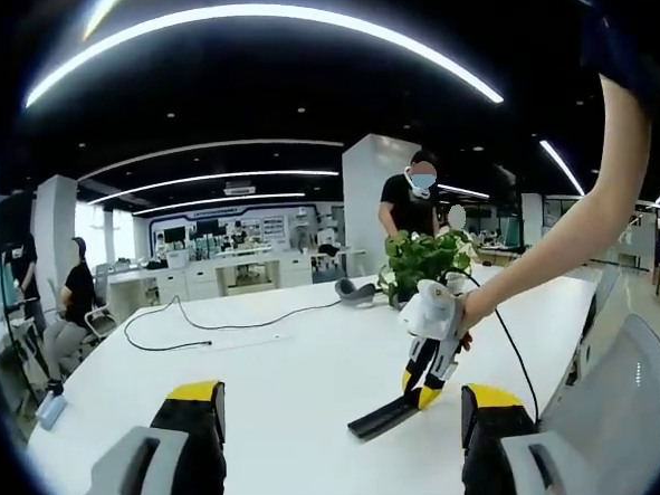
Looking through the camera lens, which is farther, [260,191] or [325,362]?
[260,191]

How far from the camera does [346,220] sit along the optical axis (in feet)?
13.132

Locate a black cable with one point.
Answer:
(203,327)

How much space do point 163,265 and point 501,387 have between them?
11.179ft

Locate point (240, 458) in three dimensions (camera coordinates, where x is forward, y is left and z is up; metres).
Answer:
(0.203, 0.129, -0.275)

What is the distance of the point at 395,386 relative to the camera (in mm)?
360

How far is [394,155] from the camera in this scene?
3.277m

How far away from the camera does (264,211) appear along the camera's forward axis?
17.873ft

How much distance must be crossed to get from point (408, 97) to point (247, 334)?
283.3 cm

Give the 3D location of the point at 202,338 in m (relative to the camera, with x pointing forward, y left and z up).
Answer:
(0.607, 0.395, -0.263)

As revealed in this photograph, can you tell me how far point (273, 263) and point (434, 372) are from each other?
9.796ft

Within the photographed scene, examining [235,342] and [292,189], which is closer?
[235,342]

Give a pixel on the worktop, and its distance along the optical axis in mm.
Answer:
(279, 372), 436 mm

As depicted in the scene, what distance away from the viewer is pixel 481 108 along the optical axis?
6.986ft

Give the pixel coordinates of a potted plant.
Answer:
(424, 262)

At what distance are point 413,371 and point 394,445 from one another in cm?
13.0

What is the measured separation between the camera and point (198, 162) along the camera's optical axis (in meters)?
3.696

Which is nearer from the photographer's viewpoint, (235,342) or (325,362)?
(325,362)

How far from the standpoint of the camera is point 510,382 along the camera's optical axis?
0.284m

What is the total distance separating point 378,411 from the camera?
0.942 feet
